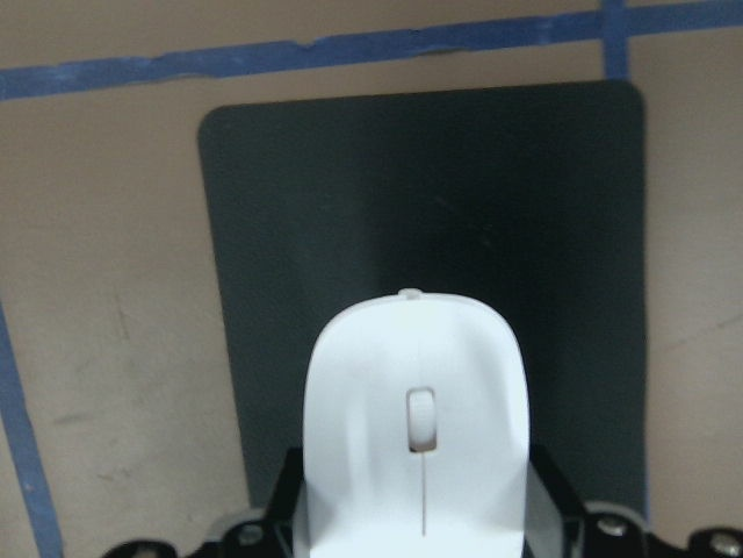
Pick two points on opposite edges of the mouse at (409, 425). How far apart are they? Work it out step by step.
Actual size: about 5.9 cm
Edges: (303, 419), (529, 432)
Apparent size = sqrt((529 - 303)^2 + (432 - 419)^2) = 226 px
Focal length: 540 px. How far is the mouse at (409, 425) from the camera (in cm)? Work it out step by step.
Distance = focal length * actual size / apparent size = 540 * 5.9 / 226 = 14.1 cm
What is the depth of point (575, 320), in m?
0.21
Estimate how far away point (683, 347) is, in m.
0.22
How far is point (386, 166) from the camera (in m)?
0.19
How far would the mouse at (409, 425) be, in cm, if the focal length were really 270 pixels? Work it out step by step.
Distance = focal length * actual size / apparent size = 270 * 5.9 / 226 = 7.0 cm
